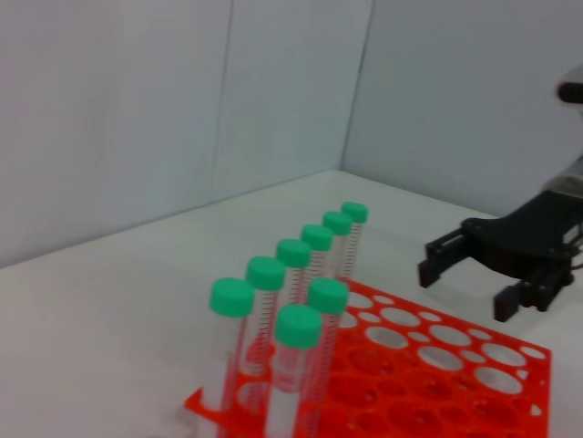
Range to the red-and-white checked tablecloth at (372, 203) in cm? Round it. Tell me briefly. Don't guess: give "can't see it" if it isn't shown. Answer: can't see it
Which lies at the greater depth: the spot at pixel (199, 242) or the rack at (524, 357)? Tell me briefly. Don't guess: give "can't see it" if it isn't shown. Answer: It would be the spot at pixel (199, 242).
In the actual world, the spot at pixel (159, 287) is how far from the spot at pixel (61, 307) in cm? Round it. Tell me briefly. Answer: Close to 9 cm.
